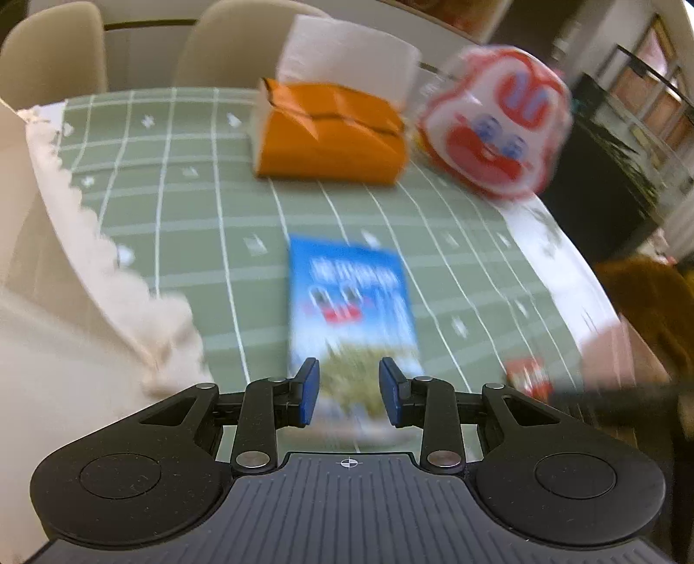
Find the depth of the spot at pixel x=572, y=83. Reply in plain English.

The depth is 1.437m.

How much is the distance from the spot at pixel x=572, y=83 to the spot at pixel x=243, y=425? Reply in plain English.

About 2.474m apart.

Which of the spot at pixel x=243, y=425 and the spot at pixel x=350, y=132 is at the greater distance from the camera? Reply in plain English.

The spot at pixel x=350, y=132 is more distant.

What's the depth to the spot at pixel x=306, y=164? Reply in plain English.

Somewhere near 0.280m.

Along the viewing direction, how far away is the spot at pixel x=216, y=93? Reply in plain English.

About 0.302m.

